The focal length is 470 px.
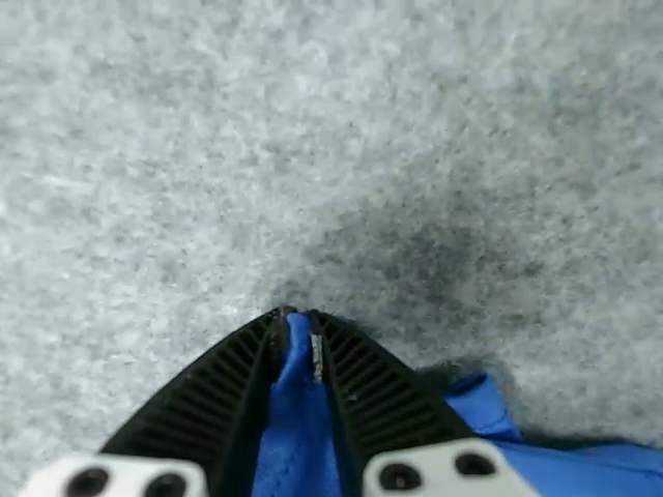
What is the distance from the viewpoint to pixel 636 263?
0.114 m

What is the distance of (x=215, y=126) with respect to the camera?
96mm

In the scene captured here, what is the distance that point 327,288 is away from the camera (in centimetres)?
11.3

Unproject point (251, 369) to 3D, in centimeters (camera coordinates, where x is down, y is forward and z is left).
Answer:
(2.7, 10.2, 1.5)

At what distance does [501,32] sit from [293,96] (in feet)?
0.136

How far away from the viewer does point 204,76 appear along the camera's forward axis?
0.092 metres

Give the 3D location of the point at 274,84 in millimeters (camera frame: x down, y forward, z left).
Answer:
(-31, 93, 9)

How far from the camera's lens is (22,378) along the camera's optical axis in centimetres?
12.5

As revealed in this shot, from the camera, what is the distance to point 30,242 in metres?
0.107

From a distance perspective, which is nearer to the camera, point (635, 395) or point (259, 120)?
point (259, 120)

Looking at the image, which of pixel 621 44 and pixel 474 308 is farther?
pixel 474 308

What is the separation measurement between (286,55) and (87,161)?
0.154ft

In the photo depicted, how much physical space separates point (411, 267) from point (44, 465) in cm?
12.4

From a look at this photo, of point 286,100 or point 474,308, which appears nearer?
point 286,100

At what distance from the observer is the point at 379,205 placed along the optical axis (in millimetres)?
104

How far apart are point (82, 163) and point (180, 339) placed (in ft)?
0.158

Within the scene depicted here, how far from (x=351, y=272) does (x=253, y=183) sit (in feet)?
0.102

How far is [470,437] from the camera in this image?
82mm

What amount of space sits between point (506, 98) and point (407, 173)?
0.024 meters

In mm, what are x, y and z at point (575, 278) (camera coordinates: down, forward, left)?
(9, 115, -62)

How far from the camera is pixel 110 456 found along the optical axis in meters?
0.077
